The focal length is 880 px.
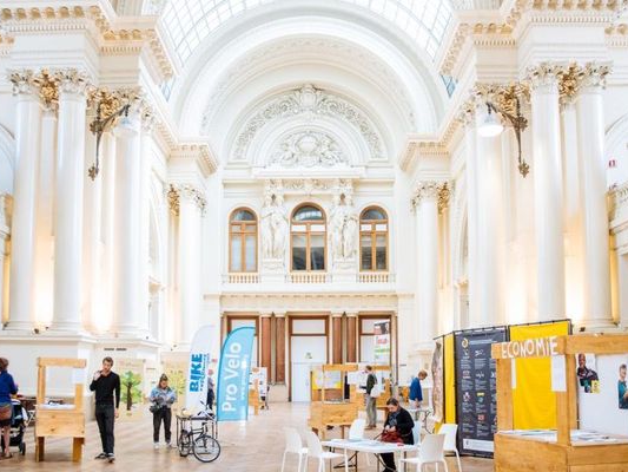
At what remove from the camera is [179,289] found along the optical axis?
1327 inches

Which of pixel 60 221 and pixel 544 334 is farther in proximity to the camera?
pixel 60 221

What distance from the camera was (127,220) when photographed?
74.6 feet

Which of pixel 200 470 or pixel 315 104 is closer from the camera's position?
pixel 200 470

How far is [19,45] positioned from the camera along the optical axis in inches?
822

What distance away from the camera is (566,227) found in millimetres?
20389

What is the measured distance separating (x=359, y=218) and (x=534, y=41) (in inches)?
725

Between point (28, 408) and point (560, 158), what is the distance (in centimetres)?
1273

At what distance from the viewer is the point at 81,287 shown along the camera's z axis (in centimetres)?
2111

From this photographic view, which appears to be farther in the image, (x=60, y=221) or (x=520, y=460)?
(x=60, y=221)

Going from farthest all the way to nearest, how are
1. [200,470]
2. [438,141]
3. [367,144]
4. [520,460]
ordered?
[367,144], [438,141], [200,470], [520,460]

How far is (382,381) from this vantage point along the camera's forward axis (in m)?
27.2

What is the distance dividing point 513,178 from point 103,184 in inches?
411

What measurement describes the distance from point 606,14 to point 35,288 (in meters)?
14.6

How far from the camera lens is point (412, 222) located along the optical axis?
37.1m

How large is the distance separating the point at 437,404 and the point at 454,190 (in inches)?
653

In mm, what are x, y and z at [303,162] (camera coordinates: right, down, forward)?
(-467, -3239, 38779)

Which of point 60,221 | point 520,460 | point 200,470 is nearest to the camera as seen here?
point 520,460

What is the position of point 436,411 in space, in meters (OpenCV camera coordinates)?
(2.37, 3.38, 17.09)

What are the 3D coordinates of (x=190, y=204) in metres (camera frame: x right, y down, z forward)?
(-4.76, -1.20, 33.83)

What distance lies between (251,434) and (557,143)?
9401mm

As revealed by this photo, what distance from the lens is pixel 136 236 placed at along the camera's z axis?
23.1 meters

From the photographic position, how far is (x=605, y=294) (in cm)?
1940
